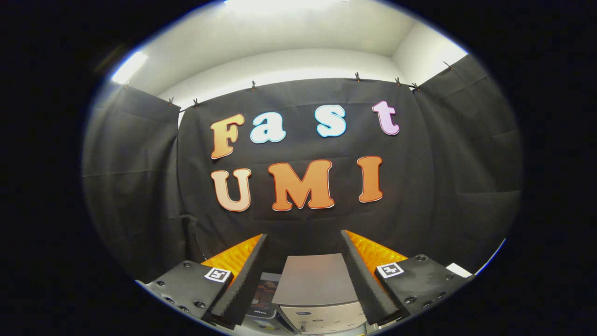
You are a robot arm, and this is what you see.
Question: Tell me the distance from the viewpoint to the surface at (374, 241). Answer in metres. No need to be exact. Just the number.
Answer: 0.89

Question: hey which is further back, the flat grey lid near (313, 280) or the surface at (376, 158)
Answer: surface at (376, 158)

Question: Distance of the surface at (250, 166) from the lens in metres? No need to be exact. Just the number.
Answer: 0.97

